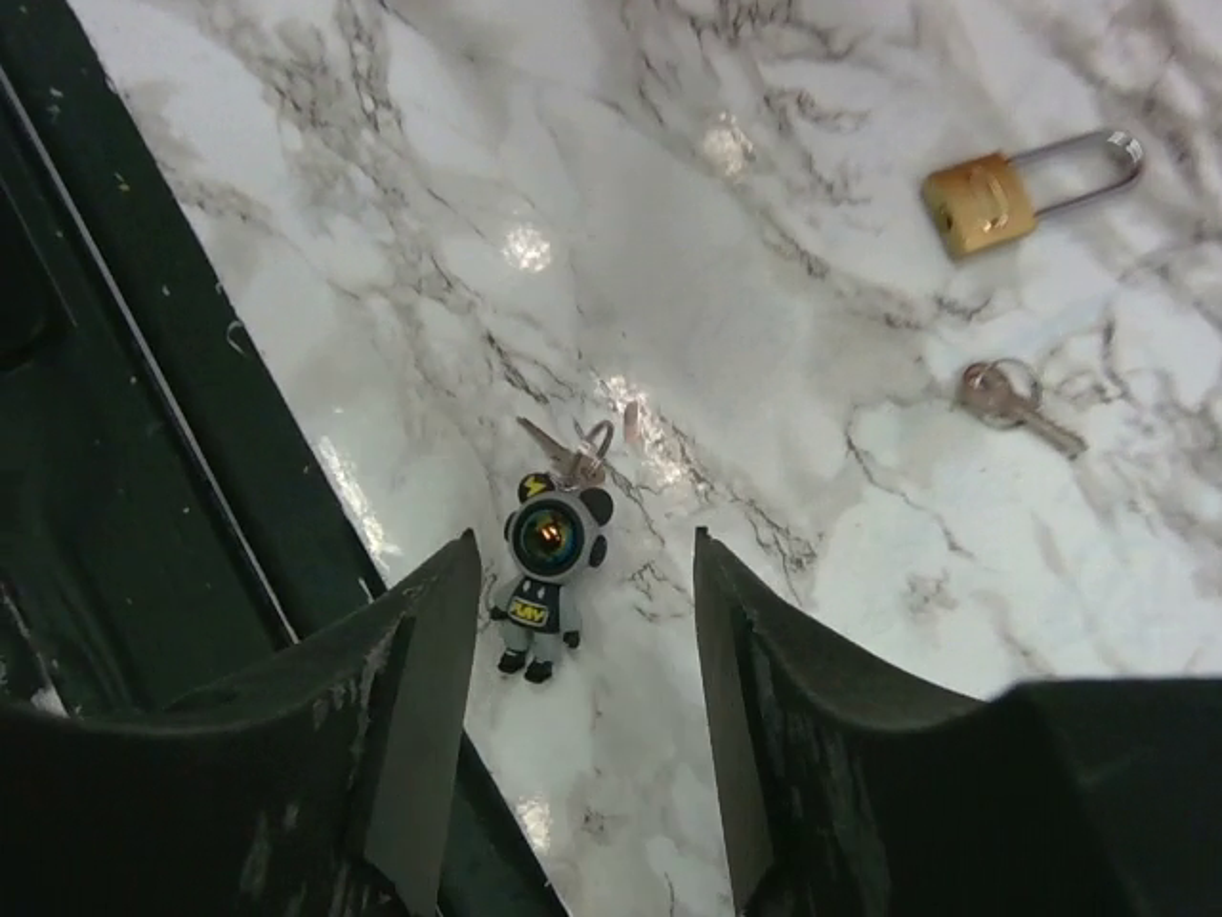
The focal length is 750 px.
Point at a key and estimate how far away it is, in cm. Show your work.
Location: (986, 392)
Edges: (963, 376), (1086, 446)
Span in pixels = √((1086 - 963)² + (446 - 376)²) = 142 px
Actual span ≈ 4.4 cm
Distance = focal length · actual span / span in pixels = 750 · 4.4 / 142 = 23.2 cm
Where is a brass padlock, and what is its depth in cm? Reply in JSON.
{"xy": [978, 201], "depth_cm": 24.1}
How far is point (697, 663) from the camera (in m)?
0.226
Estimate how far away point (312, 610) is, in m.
0.228
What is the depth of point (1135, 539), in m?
0.233
